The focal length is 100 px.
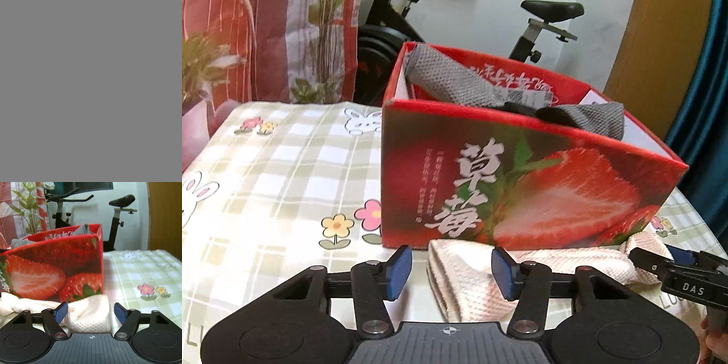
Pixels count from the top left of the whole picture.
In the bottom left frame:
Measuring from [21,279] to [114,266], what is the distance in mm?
261

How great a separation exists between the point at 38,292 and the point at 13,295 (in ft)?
0.289

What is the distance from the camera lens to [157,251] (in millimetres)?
430

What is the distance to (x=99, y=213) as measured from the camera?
3.563ft

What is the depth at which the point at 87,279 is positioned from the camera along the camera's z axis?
0.168 meters

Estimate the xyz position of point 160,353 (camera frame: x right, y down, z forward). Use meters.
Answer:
(0.035, 0.040, 0.032)

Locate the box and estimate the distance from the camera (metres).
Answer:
(51, 269), 0.164 metres

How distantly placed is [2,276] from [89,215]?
1188 mm

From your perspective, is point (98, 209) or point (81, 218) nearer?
point (98, 209)

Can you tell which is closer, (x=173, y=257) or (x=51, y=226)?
(x=173, y=257)

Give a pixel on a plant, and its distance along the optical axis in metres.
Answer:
(30, 210), 0.653 metres

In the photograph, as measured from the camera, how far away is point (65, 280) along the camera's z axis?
17.3 centimetres

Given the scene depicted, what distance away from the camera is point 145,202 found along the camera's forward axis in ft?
2.081

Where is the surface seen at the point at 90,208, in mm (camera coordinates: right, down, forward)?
(-11, -774, 1085)

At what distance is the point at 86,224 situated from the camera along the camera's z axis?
22.7 centimetres

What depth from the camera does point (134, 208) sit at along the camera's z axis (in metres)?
0.943

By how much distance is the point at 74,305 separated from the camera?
166 mm

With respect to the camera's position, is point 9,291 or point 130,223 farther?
point 130,223

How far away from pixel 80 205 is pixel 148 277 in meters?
1.229
